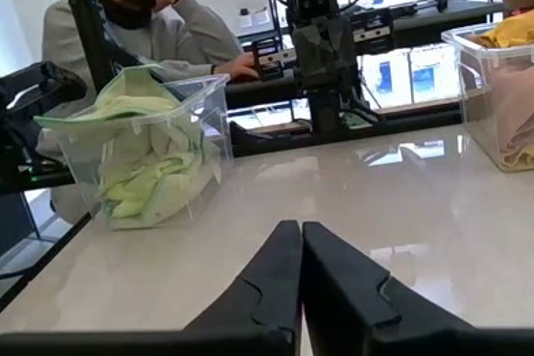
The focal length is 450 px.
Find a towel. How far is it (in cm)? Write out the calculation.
Position in the image: (137, 147)
Opposite edges: (99, 92), (178, 210)
Size in the image = sqrt((178 - 99)**2 + (210 - 92)**2) = 142 px
Actual size ~ 17.3 cm
Depth = focal length * actual size / size in the image = 450 * 17.3 / 142 = 54.8 cm
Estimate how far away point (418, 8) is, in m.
1.146
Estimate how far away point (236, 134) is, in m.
0.795
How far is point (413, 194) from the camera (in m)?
0.524
